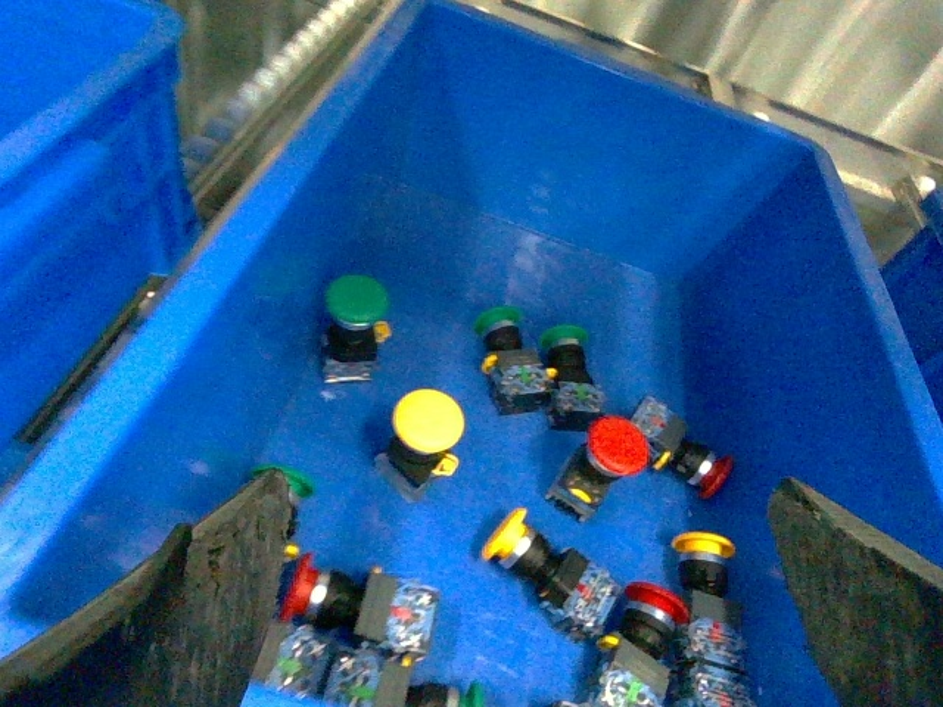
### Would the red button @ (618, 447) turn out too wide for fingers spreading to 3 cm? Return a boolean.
true

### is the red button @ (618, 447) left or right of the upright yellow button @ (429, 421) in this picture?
right

